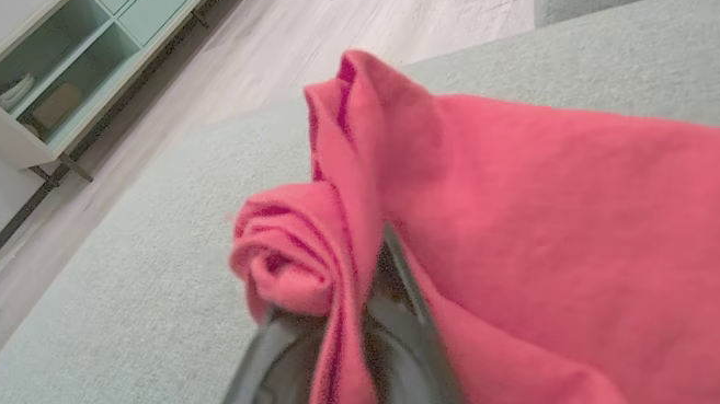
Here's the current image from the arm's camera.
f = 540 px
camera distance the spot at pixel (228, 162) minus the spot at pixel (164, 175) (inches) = -3
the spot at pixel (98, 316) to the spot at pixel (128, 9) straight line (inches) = 77
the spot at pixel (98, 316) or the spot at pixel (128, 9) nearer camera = spot at pixel (98, 316)
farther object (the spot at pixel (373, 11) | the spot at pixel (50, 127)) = spot at pixel (50, 127)
